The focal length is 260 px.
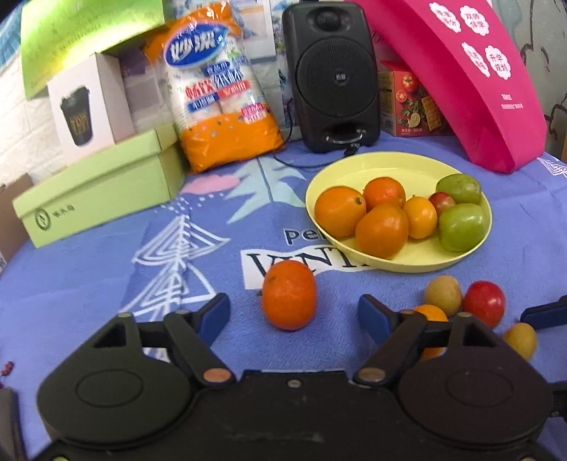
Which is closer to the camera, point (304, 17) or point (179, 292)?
point (179, 292)

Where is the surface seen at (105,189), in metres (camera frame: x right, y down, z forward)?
(-0.241, -0.060, 0.279)

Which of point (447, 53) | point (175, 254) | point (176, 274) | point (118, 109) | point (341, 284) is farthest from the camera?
point (118, 109)

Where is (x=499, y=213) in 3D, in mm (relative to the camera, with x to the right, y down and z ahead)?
(220, -23, 221)

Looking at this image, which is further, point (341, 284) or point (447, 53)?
point (447, 53)

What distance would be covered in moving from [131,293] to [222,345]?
0.101 meters

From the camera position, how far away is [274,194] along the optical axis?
0.282 meters

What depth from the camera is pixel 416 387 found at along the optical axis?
2.02 inches

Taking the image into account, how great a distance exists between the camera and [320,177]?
283 mm

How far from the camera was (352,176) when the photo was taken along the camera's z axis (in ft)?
0.985

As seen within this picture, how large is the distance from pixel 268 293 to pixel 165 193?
0.759 feet

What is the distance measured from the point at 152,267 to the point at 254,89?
0.287m

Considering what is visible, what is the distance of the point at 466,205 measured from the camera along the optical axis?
0.184 metres

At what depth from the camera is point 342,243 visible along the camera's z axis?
0.699 feet

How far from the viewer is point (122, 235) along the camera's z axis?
0.873 ft

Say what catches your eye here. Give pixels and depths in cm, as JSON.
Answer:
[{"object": "red fruit", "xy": [484, 303], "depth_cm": 12.4}, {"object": "green box", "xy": [99, 192], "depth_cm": 27.9}, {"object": "black speaker", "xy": [335, 76], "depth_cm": 31.2}, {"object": "mandarin", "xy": [288, 295], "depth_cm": 14.3}, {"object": "yellow plate", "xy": [354, 170], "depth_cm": 30.7}, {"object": "pink bag", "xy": [467, 70], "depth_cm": 25.6}]

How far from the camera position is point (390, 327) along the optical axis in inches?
4.03

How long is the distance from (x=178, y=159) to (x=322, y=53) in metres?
0.249
